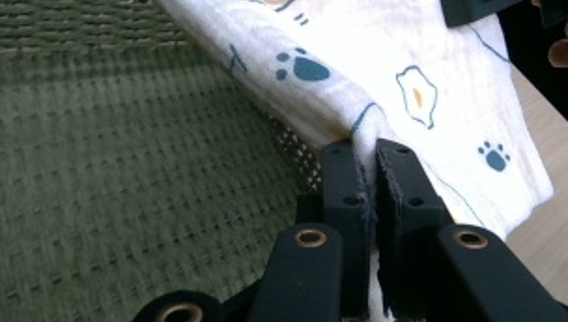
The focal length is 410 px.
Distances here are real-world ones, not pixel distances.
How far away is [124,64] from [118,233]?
0.16 metres

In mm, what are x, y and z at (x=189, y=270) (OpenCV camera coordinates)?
(-64, 75, 292)

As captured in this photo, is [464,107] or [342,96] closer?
[342,96]

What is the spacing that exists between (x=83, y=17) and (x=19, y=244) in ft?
0.59

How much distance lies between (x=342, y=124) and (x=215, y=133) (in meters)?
0.27

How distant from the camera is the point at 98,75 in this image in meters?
0.36

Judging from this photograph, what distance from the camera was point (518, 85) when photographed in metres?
0.61

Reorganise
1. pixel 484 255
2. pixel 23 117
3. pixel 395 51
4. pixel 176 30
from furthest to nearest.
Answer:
pixel 176 30 > pixel 23 117 > pixel 395 51 > pixel 484 255

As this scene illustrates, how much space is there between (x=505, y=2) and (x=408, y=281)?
15.3cm

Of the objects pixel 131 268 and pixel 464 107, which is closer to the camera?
pixel 464 107

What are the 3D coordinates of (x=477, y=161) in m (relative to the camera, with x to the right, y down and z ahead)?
(0.087, 0.000, 0.173)

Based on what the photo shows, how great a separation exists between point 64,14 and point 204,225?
19.8 cm

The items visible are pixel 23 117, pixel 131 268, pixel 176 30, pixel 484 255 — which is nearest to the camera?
pixel 484 255

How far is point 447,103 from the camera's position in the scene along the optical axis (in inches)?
6.82

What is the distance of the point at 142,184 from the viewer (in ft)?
1.04

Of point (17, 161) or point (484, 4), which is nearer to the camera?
point (484, 4)

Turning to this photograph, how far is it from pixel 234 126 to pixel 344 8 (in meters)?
0.22

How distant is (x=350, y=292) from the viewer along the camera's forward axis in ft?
0.25

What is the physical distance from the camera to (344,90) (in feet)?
0.33

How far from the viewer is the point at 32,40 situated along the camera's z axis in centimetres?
33.8

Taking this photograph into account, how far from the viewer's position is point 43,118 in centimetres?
32.0

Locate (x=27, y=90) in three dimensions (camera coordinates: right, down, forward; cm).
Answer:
(-19.4, -5.4, 32.9)

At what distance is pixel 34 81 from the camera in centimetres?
33.6
